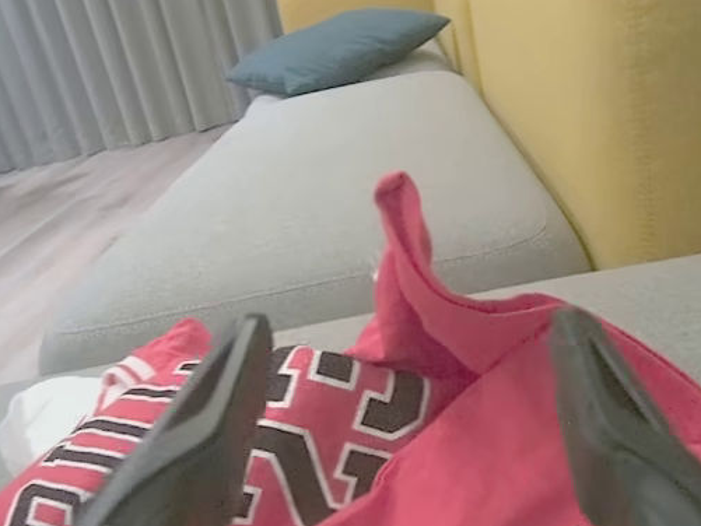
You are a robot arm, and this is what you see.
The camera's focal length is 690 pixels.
1. how far is pixel x=70, y=259 from pixel x=321, y=207 in real life
5.2 ft.
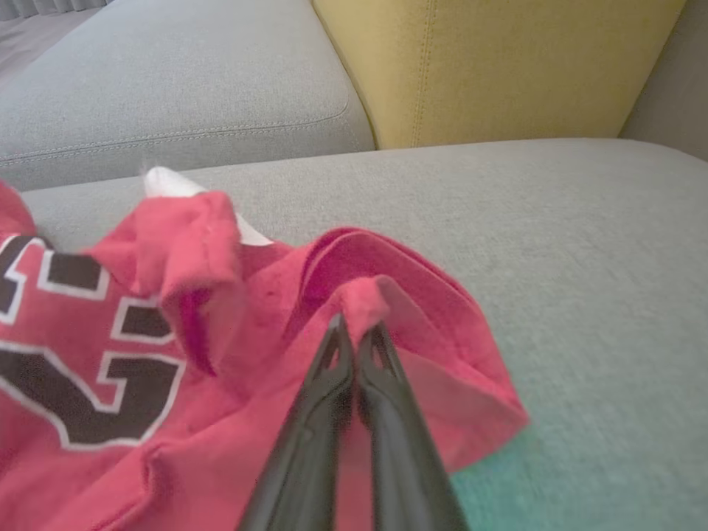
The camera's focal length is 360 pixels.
2. how far is pixel x=26, y=119 from the jersey @ x=64, y=332 in real life
1.6 ft.
